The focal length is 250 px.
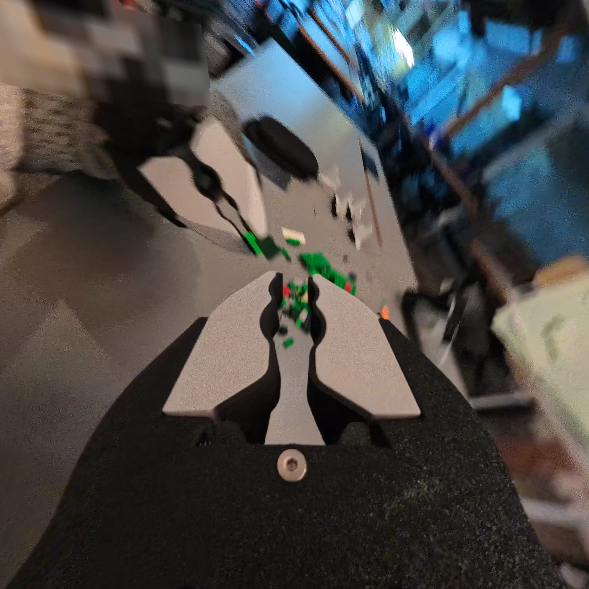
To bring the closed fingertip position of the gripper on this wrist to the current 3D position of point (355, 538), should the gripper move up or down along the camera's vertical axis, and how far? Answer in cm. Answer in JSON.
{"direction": "down", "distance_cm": 5.0}

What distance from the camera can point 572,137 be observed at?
391.7 centimetres

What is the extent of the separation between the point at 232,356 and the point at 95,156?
10.22 inches

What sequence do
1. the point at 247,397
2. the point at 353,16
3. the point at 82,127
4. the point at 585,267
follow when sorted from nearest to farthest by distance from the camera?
the point at 247,397 → the point at 82,127 → the point at 585,267 → the point at 353,16

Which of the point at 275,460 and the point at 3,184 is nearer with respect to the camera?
the point at 275,460

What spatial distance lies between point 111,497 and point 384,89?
19.713 feet

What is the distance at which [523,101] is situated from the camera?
482.8cm

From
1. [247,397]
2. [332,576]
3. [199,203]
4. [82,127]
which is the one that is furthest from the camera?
[82,127]

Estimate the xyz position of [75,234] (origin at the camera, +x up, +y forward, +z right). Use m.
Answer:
(0.054, 0.222, -0.196)

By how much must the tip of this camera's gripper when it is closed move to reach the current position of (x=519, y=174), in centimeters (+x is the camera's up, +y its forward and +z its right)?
(212.1, 425.3, 400.2)

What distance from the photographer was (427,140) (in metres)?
3.039

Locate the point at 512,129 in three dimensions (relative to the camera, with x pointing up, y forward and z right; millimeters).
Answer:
(3229, 4849, 4283)

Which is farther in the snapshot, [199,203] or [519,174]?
[519,174]

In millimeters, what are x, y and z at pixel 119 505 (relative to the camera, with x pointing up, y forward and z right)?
(-37, 44, -31)

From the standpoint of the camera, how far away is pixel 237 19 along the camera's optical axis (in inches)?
113.82

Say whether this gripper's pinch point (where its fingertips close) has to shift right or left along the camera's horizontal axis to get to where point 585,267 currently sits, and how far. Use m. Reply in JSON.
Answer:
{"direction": "right", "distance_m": 1.643}

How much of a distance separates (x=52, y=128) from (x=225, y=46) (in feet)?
4.429

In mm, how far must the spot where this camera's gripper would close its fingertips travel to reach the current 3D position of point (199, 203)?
85

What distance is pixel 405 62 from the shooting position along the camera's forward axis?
4.663 meters

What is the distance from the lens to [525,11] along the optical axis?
11.034 ft

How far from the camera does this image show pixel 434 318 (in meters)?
0.539

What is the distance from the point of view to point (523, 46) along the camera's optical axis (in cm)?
382.9

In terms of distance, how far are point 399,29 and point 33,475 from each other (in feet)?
23.591

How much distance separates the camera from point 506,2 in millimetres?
3966

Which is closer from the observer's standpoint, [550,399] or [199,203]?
[199,203]

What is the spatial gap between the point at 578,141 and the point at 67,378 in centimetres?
633.0

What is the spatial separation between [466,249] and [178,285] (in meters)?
5.609
